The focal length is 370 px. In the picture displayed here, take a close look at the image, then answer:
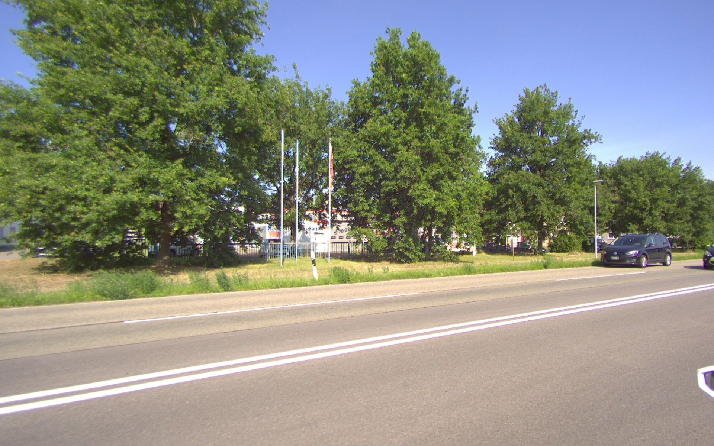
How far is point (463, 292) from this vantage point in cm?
883

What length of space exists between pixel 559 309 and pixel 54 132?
619 inches

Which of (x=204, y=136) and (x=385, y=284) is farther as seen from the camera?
(x=204, y=136)

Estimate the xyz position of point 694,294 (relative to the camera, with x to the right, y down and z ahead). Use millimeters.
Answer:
(7647, 1520, 8355)

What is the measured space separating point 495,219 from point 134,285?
27.7 m

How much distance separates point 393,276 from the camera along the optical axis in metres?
13.0

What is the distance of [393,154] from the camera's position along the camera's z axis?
2436 centimetres

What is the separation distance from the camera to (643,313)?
645 cm

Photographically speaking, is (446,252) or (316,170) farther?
(316,170)

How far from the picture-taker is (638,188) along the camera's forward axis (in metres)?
38.2

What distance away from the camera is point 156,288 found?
9.43m

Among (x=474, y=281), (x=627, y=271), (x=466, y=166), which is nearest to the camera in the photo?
(x=474, y=281)

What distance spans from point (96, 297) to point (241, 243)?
11.3 m

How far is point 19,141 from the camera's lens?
14354 mm

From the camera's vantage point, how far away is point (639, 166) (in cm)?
3942

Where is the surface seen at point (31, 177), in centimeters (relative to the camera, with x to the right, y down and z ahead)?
(-1044, -147, 1165)

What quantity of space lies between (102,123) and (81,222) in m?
3.56

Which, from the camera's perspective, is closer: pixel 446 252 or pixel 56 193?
pixel 56 193

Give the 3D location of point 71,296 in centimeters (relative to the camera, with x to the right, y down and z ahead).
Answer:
(-668, 157, 848)

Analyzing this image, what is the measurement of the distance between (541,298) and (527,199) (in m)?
23.6

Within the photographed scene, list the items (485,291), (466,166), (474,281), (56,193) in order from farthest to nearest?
(466,166)
(56,193)
(474,281)
(485,291)

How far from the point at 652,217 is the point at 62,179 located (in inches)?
1863

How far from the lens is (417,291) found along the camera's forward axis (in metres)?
8.97
